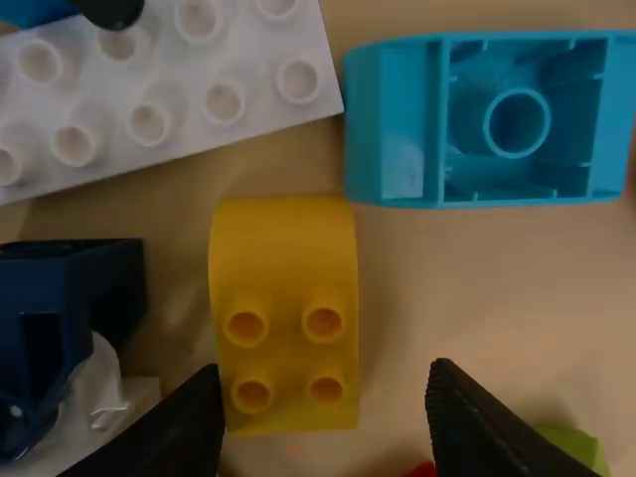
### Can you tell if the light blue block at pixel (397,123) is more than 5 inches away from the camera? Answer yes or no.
no

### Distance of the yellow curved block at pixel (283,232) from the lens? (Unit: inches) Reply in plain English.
The yellow curved block at pixel (283,232) lies at roughly 3.3 inches from the camera.

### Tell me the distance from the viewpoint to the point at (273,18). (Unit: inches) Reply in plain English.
Relative to the camera, the point at (273,18) sits at a depth of 3.1 inches.

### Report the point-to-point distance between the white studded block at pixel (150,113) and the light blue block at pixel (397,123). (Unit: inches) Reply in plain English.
Taking depth into account, the white studded block at pixel (150,113) and the light blue block at pixel (397,123) are 2.0 inches apart.

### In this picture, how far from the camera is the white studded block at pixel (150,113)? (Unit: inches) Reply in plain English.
The white studded block at pixel (150,113) is at a depth of 3.2 inches.

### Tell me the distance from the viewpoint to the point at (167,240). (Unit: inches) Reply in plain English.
The depth of the point at (167,240) is 4.0 inches.

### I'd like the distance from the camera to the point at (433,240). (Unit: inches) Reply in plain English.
The photo places the point at (433,240) at a depth of 4.0 inches.

